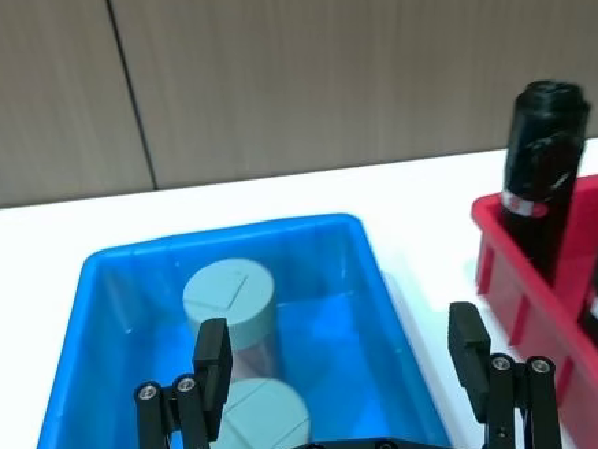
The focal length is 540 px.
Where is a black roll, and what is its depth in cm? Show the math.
Position in the image: (550, 117)
Opposite edges: (505, 173), (574, 184)
Size in the image = sqrt((574 - 505)^2 + (184 - 173)^2) = 70 px
Real size ≈ 3.9 cm
Depth = focal length * real size / size in the image = 540 * 3.9 / 70 = 30.1 cm
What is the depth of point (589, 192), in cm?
38.3
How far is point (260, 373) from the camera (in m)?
0.30
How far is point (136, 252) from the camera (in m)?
0.34
